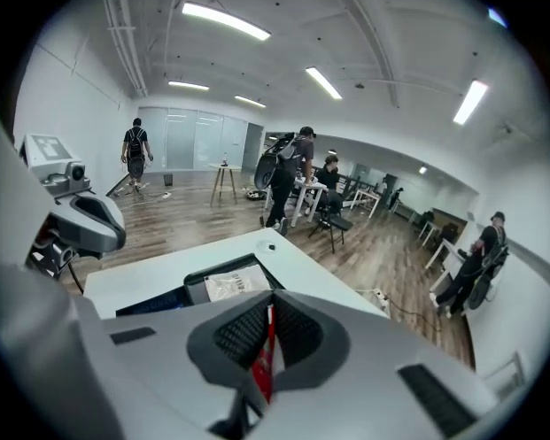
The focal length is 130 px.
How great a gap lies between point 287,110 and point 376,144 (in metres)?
3.655

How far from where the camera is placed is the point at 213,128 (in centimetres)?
422.5

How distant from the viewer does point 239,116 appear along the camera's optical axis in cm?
453.8

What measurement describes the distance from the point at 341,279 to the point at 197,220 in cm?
206.5

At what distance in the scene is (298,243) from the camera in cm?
177.7

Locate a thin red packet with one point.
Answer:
(267, 348)

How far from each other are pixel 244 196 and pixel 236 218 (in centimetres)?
108.8

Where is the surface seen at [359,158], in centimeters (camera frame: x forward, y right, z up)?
(405.0, 296.5, 221.2)

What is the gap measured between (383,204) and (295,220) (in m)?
4.868

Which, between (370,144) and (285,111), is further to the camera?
(285,111)

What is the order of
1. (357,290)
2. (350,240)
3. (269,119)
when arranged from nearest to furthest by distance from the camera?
(357,290) → (350,240) → (269,119)

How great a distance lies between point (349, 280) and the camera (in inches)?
52.82

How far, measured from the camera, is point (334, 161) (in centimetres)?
228.5

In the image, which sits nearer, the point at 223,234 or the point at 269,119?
the point at 223,234

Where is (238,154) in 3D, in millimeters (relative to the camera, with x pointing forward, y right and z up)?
(5316, -1549, 2814)

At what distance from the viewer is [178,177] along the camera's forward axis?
11.453 feet

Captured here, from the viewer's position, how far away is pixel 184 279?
0.577ft

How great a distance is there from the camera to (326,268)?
1.453 metres
